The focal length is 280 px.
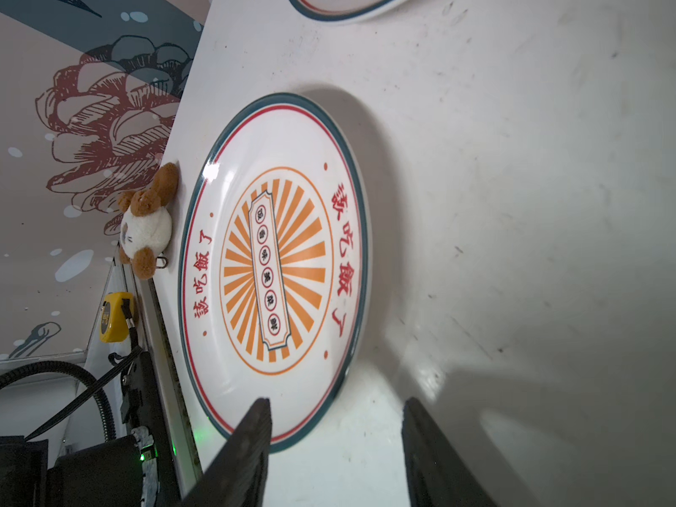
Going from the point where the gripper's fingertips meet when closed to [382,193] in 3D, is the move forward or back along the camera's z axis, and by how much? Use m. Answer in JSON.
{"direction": "forward", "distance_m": 0.029}

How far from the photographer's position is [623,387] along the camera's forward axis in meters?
0.072

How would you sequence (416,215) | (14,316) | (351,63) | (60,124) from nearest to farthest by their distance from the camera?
(416,215)
(351,63)
(60,124)
(14,316)

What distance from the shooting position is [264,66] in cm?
19.7

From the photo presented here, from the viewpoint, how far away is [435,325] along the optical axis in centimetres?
10.4

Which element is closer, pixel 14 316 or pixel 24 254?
pixel 24 254

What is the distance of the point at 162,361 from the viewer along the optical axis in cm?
28.7

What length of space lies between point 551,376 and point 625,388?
0.015m

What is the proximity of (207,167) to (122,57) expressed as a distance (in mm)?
242

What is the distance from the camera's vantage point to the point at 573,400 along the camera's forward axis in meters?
0.078

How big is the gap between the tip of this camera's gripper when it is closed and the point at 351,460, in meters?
0.046

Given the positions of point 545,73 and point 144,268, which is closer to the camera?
point 545,73

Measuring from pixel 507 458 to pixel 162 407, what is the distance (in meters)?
0.289

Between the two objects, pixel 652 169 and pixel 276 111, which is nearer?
pixel 652 169

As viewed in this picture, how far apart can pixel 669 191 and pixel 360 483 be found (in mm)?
136

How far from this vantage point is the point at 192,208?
218 mm

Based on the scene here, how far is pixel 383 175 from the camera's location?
0.124 meters

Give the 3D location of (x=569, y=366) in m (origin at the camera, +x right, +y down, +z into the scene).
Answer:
(0.064, 0.029, 0.079)

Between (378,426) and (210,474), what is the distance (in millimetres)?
72

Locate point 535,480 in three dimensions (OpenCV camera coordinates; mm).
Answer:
(56, 61, 82)

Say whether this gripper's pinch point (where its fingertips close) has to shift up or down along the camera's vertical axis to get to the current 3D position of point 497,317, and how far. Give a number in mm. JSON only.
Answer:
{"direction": "up", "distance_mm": 30}

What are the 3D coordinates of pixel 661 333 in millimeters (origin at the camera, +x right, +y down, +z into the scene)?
(77, 18, 68)

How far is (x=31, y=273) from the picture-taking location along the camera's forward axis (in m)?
0.399

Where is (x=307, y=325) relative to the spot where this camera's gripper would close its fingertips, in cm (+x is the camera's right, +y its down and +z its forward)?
(-1.3, -1.6, 4.7)

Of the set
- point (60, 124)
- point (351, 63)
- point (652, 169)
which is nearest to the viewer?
point (652, 169)

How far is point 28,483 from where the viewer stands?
0.193 m

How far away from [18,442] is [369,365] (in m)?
0.266
